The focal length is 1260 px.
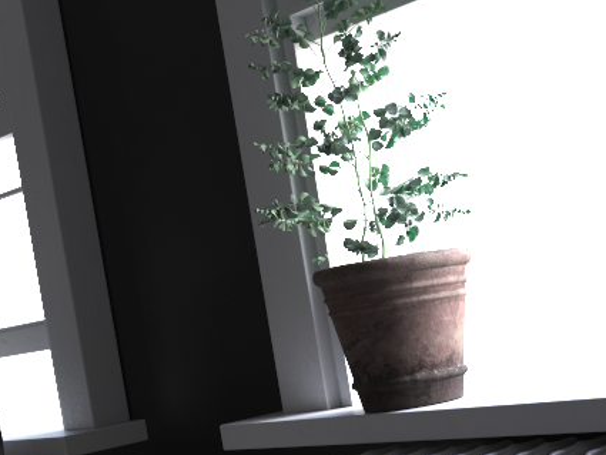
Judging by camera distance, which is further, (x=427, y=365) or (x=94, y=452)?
(x=94, y=452)

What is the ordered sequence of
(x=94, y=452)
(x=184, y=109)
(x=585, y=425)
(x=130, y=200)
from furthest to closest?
(x=94, y=452) > (x=130, y=200) > (x=184, y=109) > (x=585, y=425)

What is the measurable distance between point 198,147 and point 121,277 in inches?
23.3

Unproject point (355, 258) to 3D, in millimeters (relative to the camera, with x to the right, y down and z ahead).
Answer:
(136, 81, 3258)

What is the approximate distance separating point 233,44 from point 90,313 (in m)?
1.15

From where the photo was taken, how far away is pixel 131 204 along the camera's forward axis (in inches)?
158

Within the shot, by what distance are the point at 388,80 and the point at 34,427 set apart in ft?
6.56

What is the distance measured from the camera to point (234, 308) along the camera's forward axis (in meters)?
3.67

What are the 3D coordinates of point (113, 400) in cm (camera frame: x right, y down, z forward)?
(-61, 56, 409)

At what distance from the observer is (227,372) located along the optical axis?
3.72 m

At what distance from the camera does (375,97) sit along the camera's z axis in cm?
352

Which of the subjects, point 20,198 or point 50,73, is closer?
point 50,73

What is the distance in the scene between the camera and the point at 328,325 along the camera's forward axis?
324 centimetres

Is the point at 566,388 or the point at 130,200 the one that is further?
the point at 130,200

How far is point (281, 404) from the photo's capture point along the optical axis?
11.6 ft

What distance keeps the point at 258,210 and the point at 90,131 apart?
1.43 meters

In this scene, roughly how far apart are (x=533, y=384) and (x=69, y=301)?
1717 mm

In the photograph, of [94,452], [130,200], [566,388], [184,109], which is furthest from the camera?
[94,452]

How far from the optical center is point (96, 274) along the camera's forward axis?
412cm

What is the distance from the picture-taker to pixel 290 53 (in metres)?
3.25

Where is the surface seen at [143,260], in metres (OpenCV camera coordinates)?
(-0.49, 0.11, 3.99)

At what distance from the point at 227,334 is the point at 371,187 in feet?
3.02

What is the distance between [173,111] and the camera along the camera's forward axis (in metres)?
3.81
